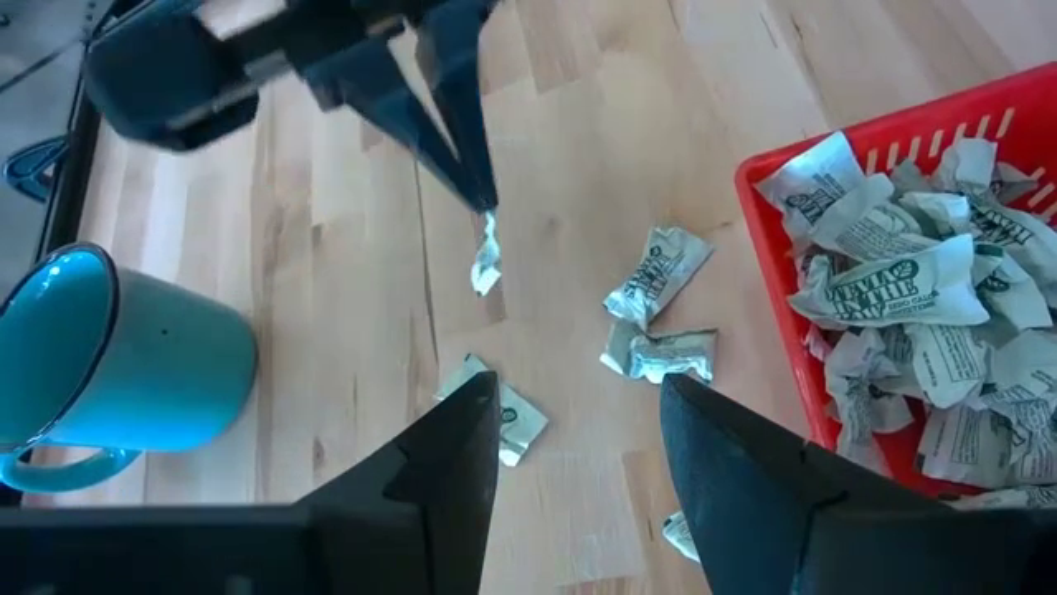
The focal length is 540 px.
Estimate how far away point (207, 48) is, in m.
0.166
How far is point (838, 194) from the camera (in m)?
0.201
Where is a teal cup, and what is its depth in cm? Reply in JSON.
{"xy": [129, 354], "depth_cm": 26.7}
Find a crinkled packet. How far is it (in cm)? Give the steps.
Pixel: (677, 253)
Edge pixels: (629, 319), (688, 231)
Apparent size = sqrt((688 - 629)^2 + (319 - 231)^2) = 106 px
Real size: about 5.1 cm
Distance = focal length * real size / apparent size = 540 * 5.1 / 106 = 26.0 cm
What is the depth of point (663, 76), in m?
0.295
